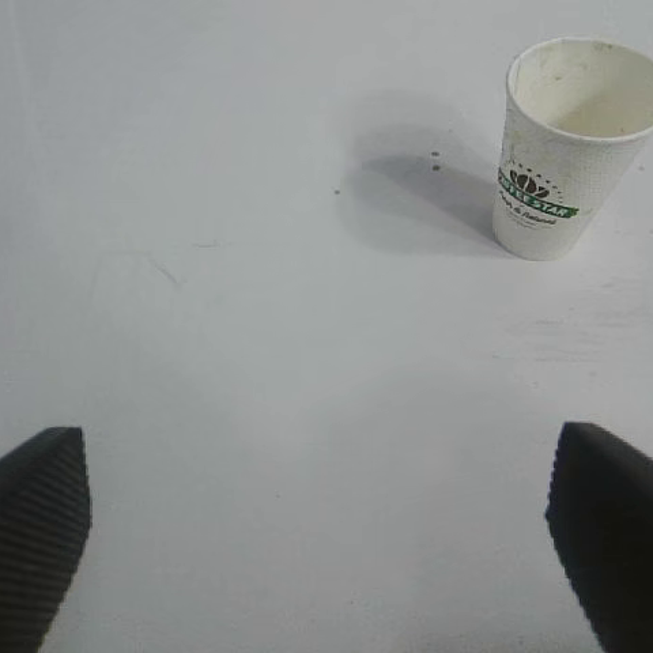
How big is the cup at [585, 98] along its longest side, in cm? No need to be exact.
Roughly 12 cm.
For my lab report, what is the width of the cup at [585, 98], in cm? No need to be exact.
Roughly 7 cm.
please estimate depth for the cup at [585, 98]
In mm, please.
Roughly 409 mm.
